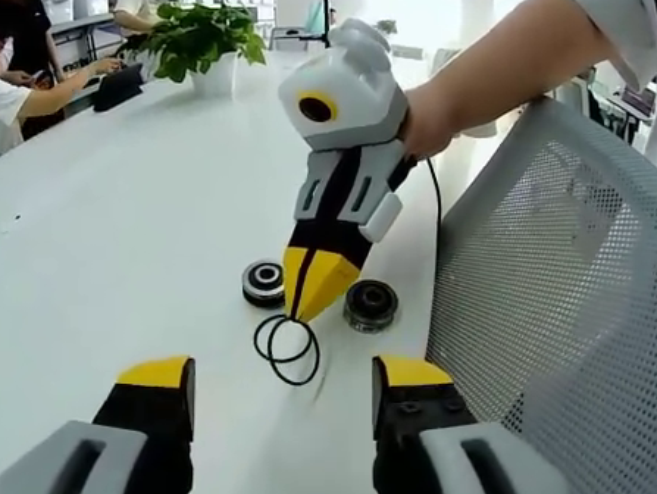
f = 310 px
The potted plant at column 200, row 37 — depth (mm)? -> 621mm
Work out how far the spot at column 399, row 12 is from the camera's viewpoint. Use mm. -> 3643mm
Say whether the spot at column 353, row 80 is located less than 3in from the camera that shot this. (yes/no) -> No
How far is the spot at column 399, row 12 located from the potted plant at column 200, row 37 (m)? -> 4.472m
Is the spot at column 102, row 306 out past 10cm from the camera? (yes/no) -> Yes
